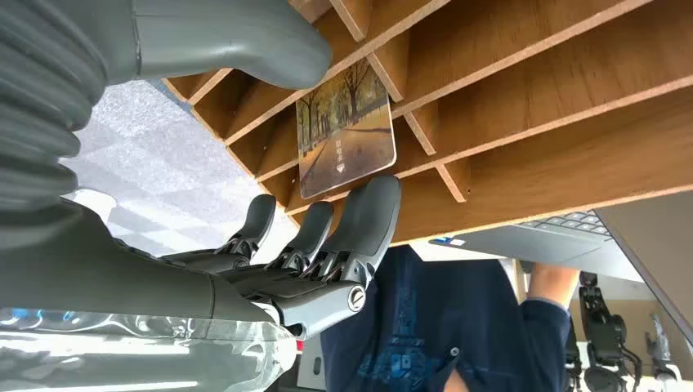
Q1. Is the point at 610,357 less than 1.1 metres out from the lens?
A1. no

